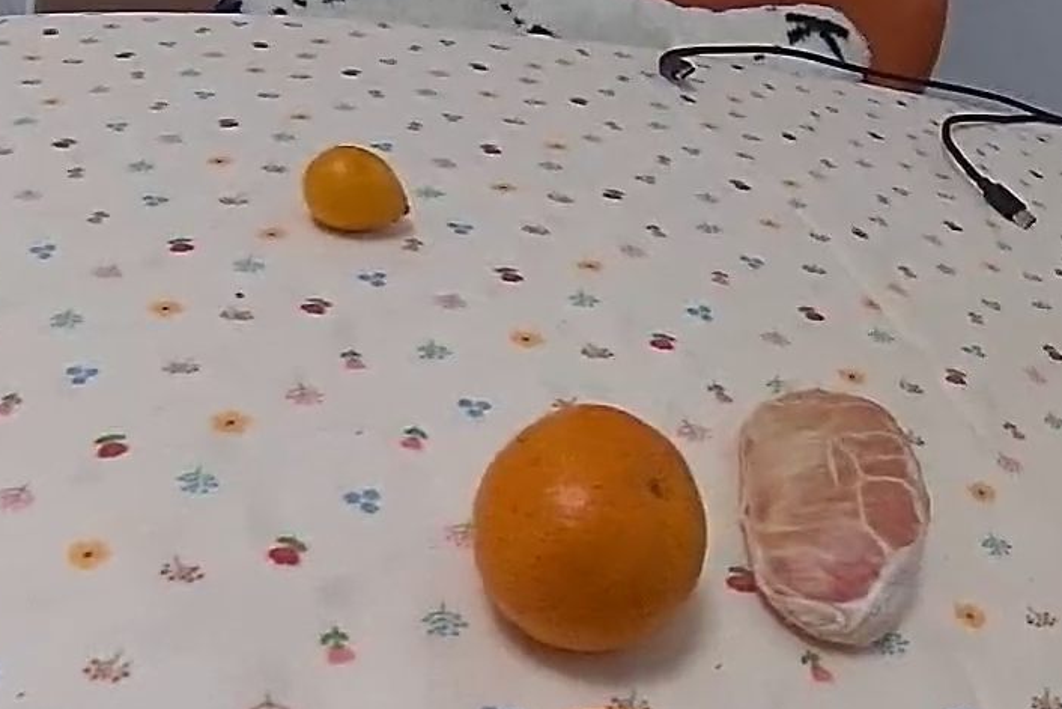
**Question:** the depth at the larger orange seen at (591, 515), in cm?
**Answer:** ~18 centimetres

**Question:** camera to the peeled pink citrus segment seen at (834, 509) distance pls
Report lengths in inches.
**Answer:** ~9 inches

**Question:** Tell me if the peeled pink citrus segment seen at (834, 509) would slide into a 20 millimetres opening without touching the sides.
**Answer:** no

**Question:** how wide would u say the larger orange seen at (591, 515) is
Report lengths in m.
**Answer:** ~0.04 metres

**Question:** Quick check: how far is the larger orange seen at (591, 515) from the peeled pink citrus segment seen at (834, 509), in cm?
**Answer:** ~6 centimetres

